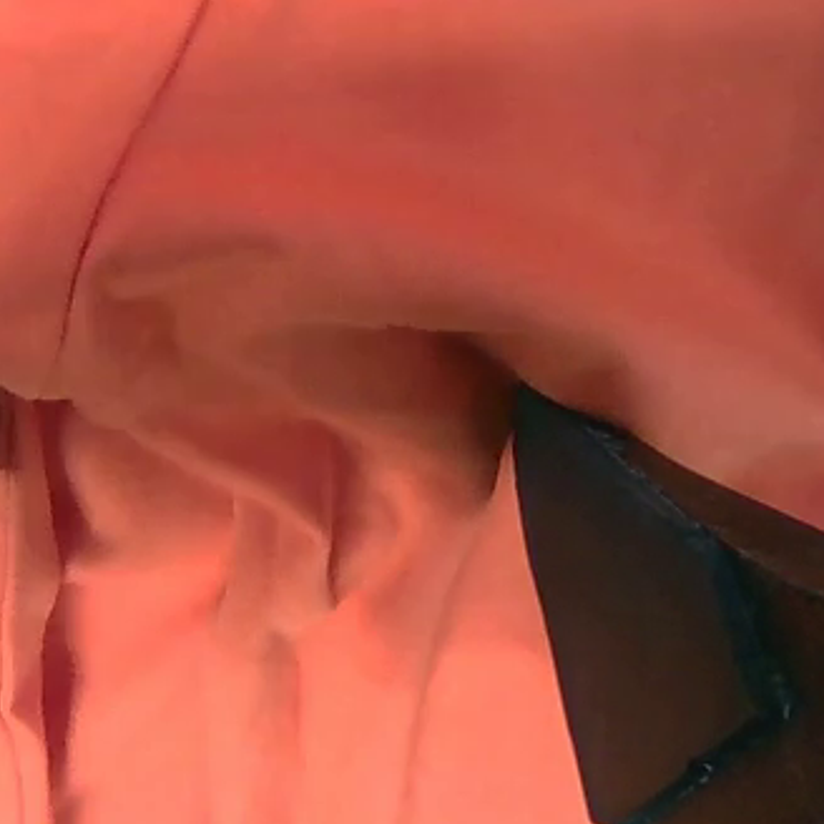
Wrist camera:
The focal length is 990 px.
claw tip to the orange cloth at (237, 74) distance:
50 millimeters
